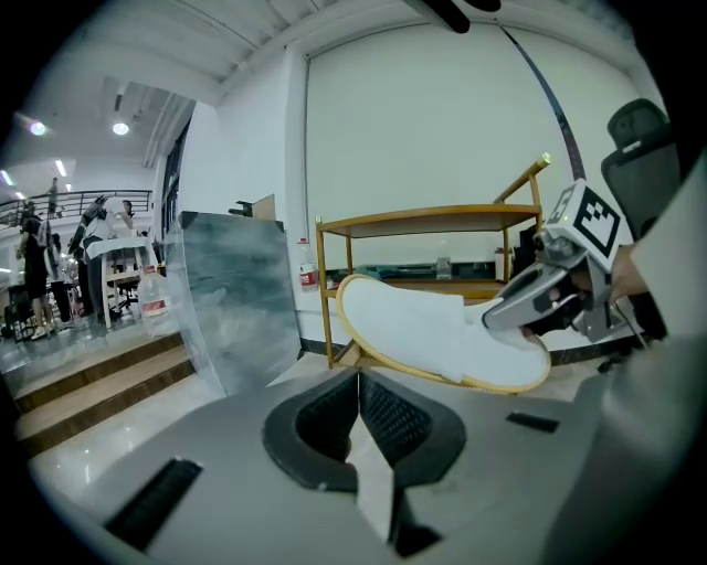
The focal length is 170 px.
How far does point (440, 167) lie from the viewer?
71.8 cm

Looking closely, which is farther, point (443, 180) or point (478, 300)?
point (443, 180)

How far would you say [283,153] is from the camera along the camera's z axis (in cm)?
83.5

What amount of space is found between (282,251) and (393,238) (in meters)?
0.615

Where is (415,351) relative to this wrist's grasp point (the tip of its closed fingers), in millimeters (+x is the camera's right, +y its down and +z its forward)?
(61, 24, 60)

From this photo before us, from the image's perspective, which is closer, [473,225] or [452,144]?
[473,225]

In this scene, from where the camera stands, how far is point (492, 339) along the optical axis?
0.515 feet

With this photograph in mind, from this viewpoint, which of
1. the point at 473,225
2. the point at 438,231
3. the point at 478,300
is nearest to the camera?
the point at 478,300

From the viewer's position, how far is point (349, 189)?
0.908 meters

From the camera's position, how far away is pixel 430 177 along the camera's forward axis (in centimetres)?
74.7

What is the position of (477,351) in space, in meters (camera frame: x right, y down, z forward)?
(0.140, 0.079, 0.155)

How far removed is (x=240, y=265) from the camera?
64.1 cm

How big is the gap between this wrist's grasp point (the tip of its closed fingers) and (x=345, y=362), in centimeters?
63.7

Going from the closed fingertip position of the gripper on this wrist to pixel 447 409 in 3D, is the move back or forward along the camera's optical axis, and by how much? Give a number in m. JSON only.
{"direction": "back", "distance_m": 0.061}

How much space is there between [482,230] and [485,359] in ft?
2.019

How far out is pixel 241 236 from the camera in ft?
2.105

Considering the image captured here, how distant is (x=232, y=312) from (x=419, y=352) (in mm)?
724

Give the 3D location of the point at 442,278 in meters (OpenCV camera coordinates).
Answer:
(0.462, -0.018, 0.809)

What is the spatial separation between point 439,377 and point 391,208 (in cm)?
86.4

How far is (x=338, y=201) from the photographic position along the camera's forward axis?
0.943 meters

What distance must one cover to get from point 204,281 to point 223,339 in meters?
0.241

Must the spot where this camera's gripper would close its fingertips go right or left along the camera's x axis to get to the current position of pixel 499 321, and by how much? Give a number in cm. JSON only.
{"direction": "right", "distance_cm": 15.3}

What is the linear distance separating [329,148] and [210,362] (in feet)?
4.316

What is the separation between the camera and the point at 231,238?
0.599 m

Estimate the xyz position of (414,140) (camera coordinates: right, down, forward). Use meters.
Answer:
(0.338, -0.787, 0.730)

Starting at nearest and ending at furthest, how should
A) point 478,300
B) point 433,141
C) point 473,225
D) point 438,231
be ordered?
point 478,300
point 473,225
point 438,231
point 433,141
